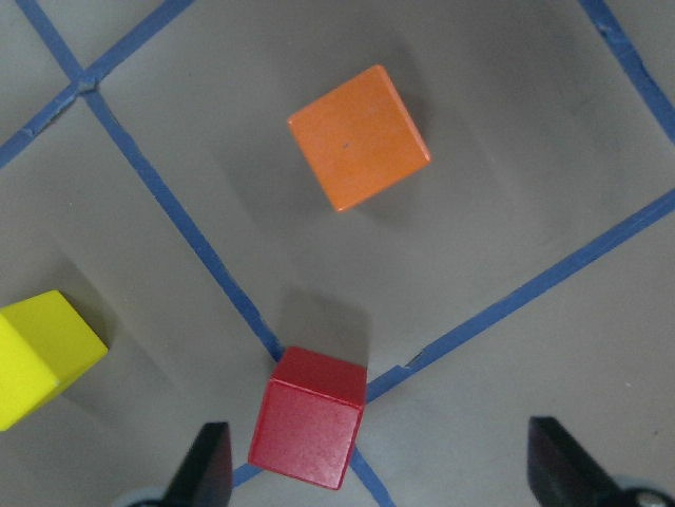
What's the depth to the point at [7, 312]?
=> 25.2 cm
The point at [322, 139] closer than the point at [585, 244]?
=> Yes
Distance from camera: which is greater, the point at [394, 373] or the point at [529, 431]?
=> The point at [394, 373]
How far is the point at [94, 22] from where the picture was taken?
=> 26.9 cm
